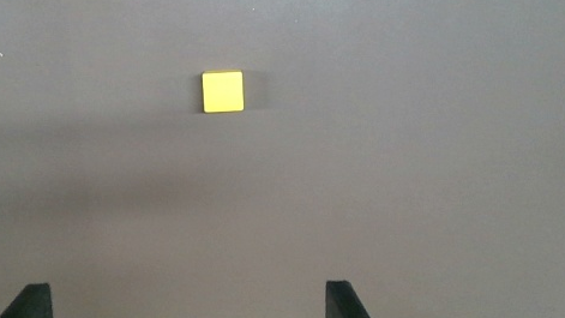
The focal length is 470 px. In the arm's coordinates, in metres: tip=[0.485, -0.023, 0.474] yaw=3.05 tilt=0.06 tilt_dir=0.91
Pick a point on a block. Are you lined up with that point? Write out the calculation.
Block: pixel (223, 90)
Going straight down, the gripper lands at: (220, 109)
Error right in the picture ≈ 0.005 m
Error up in the picture ≈ 0.024 m
Picture right, in the arm's axes = (cos(yaw), sin(yaw)) = (cos(3.05), sin(3.05)) = (-0.996, 0.091)
Picture up, in the arm's axes = (-sin(yaw), cos(yaw)) = (-0.091, -0.996)
Move = error right × picture right + error up × picture up = 0.005 × (-0.996, 0.091) + 0.024 × (-0.091, -0.996) = (-0.007, -0.023) m
Goal = tip + move = (0.485, -0.023) + (-0.007, -0.023) = (0.478, -0.046) m
Distance to move = √((-0.007)² + (-0.023)²) = 0.024 m
Lined up (within 0.02 m)? 0.024 ≥ 0.02, so no
